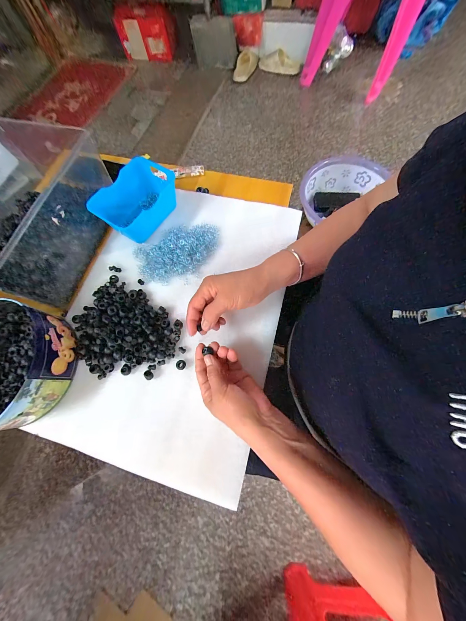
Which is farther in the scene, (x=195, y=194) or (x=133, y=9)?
(x=133, y=9)

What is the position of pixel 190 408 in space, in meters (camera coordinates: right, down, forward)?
(-0.067, 0.155, 0.347)

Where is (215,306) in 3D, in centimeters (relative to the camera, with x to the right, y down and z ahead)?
(-2.5, -0.6, 30.6)

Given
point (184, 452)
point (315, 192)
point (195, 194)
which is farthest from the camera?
point (315, 192)

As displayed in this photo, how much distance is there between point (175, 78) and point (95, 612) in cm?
205.1

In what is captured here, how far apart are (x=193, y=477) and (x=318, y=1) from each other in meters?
2.08

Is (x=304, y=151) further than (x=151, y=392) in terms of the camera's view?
Yes

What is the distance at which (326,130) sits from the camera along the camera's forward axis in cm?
117.4

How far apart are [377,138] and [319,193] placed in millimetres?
792

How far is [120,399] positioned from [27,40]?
1319 mm

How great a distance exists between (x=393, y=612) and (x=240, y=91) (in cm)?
182.4

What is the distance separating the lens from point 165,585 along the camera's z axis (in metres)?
0.66

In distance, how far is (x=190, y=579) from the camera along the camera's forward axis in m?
0.66

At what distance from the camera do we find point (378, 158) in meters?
1.14

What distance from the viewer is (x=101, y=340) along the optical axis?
0.35 meters

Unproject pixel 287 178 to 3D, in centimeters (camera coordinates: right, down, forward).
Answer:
(26.9, -64.8, 107.5)

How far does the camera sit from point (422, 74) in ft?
4.26

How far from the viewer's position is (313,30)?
1.23 meters

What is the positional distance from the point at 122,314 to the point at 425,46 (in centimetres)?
233.4

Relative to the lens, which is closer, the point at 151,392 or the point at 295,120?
the point at 151,392

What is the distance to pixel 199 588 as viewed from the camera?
2.149 ft

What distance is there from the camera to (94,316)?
0.36 metres

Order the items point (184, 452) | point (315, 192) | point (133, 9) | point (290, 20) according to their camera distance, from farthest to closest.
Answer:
point (290, 20) → point (133, 9) → point (315, 192) → point (184, 452)
